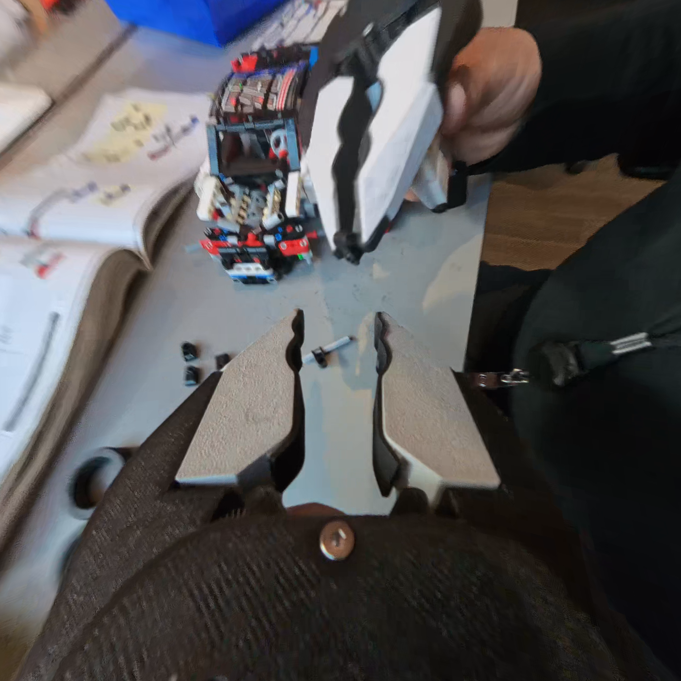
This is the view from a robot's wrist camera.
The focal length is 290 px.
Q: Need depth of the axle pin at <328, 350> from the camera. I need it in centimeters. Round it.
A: Close to 21 cm.
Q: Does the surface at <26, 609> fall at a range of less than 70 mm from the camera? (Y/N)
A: N
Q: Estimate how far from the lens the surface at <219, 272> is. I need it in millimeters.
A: Somewhere near 255 mm.
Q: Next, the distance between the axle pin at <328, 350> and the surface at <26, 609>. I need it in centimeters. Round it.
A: Close to 24 cm.
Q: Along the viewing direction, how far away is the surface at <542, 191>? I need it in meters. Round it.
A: Roughly 1.08 m from the viewpoint.
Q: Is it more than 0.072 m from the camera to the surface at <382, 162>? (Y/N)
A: Y
